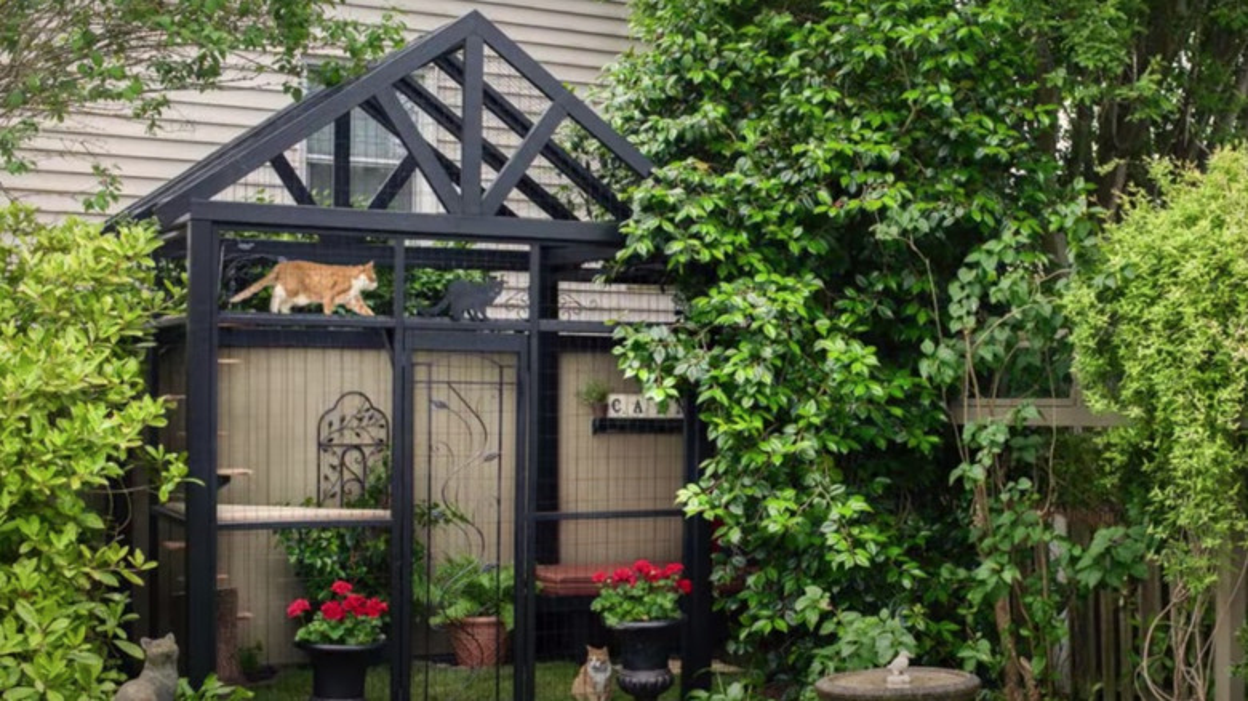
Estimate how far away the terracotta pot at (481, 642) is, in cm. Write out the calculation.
Opposite edges: (449, 638), (508, 638)
True size ≈ 31.0 cm
Apparent size = 508 − 449 = 59 px
Focal length ≈ 1550 px
Depth = focal length × true size ÷ apparent size = 1550 × 31.0 ÷ 59 = 814.4 cm
